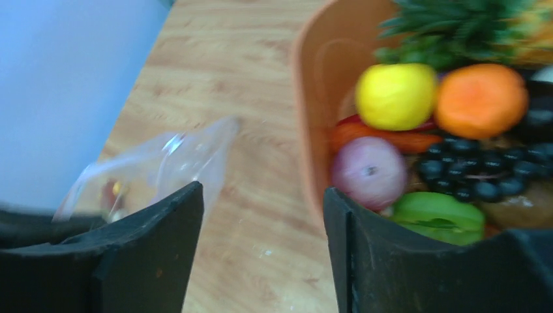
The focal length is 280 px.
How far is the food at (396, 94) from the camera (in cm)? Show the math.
Actual span ≈ 6.5 cm
Endpoints: (396, 64), (396, 130)
Span in the image = 130 − 64 = 66 px
Depth = focal length × actual span / span in the image = 280 × 6.5 / 66 = 27.6 cm
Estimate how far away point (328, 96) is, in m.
0.35
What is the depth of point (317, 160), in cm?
26.2
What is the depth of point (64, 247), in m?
0.06
